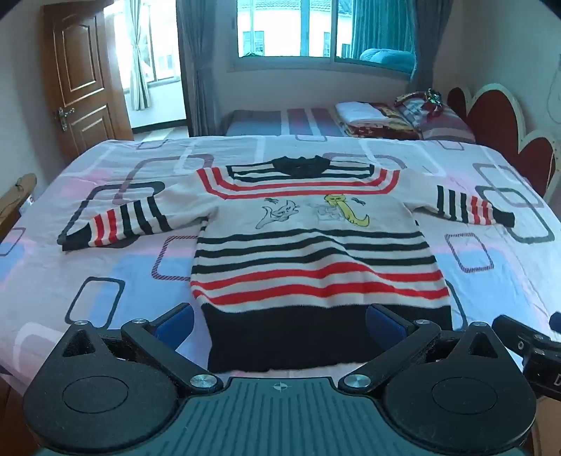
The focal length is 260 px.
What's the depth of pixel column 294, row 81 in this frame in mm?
1916 mm

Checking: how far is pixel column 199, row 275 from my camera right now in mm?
412 mm

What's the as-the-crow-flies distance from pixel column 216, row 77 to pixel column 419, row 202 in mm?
2022 mm

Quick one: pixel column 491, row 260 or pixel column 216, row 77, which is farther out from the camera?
Pixel column 216, row 77

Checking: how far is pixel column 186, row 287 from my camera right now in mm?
400 mm

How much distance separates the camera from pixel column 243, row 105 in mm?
2029 mm

